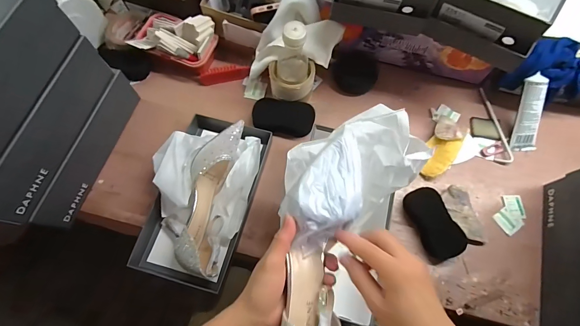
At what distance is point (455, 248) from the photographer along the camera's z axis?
52.8 cm

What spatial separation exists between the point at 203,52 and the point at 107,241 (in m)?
0.88

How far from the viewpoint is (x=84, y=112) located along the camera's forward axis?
0.54 metres

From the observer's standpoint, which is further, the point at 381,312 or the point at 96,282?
the point at 96,282

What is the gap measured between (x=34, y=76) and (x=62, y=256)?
934 millimetres

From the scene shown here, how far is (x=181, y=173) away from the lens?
1.760ft

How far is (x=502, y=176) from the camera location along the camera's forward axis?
0.61 metres

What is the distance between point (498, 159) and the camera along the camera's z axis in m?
0.62

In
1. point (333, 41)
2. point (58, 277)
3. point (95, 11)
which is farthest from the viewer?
point (58, 277)

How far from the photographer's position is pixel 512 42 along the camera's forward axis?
483 mm

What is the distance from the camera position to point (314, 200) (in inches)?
13.26

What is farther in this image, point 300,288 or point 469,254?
point 469,254

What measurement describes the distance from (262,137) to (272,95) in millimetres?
120

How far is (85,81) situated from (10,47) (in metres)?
0.13

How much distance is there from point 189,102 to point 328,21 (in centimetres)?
36.1

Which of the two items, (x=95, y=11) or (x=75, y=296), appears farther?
(x=75, y=296)

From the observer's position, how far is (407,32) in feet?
1.92

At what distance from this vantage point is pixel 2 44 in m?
0.38

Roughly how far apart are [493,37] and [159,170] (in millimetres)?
585

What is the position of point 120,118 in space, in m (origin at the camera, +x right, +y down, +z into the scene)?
(-0.344, -0.090, 0.627)

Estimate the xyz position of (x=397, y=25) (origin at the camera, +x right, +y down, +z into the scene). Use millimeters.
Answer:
(199, -255, 571)

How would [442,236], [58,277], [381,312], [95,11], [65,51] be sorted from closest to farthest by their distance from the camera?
[381,312] → [65,51] → [442,236] → [95,11] → [58,277]

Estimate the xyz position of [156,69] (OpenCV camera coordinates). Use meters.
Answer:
(-0.298, -0.209, 0.688)
